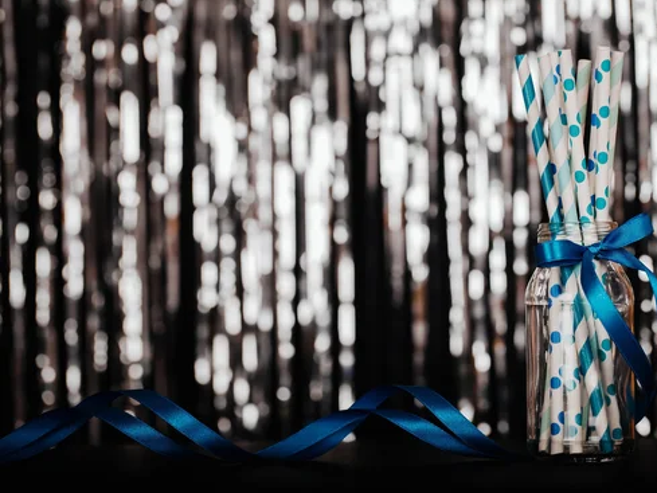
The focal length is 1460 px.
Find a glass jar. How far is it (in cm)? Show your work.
Position in the image: (577, 359)
Opposite edges: (571, 225), (582, 458)
Size in the image = √((582 − 571)² + (458 − 225)²) = 233 px
Physical size ≈ 11.9 cm
Distance from the camera = focal length × physical size ÷ size in the image = 1460 × 11.9 ÷ 233 = 74.6 cm
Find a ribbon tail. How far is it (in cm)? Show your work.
Position in the image: (616, 327)
Opposite edges: (582, 258), (652, 392)
Size in the image = √((652 − 582)² + (392 − 258)²) = 151 px
Physical size ≈ 7.5 cm
Distance from the camera = focal length × physical size ÷ size in the image = 1460 × 7.5 ÷ 151 = 72.5 cm
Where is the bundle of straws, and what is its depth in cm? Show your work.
Position in the image: (573, 204)
Opposite edges: (568, 51), (581, 450)
Size in the image = √((581 − 568)² + (450 − 51)²) = 399 px
Physical size ≈ 20.6 cm
Distance from the camera = focal length × physical size ÷ size in the image = 1460 × 20.6 ÷ 399 = 75.4 cm
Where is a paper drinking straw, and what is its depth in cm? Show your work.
Position in the image: (568, 216)
Opposite edges: (544, 55), (598, 434)
Size in the image = √((598 − 544)² + (434 − 55)²) = 383 px
Physical size ≈ 19.7 cm
Distance from the camera = focal length × physical size ÷ size in the image = 1460 × 19.7 ÷ 383 = 75.1 cm
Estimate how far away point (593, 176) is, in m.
0.76
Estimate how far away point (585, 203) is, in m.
0.75
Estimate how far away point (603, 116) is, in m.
0.76
